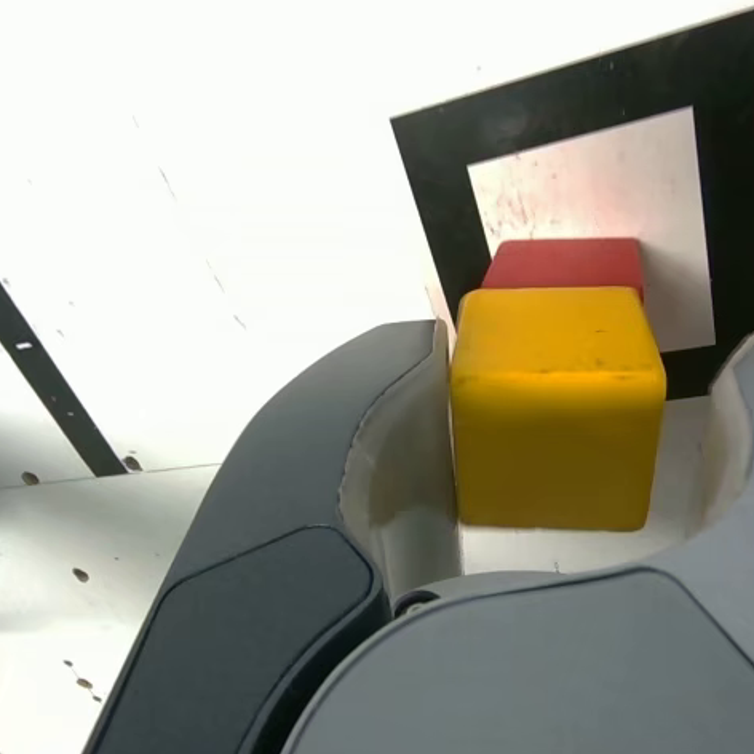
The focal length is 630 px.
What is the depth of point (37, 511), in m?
0.31
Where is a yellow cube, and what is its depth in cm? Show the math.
Position in the image: (558, 376)
Opposite edges: (452, 408), (662, 408)
Apparent size = 662 − 452 = 210 px
True size ≈ 3.7 cm
Distance from the camera = focal length × true size / apparent size = 630 × 3.7 / 210 = 11.1 cm
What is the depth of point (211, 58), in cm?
17.9
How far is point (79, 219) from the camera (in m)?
0.22
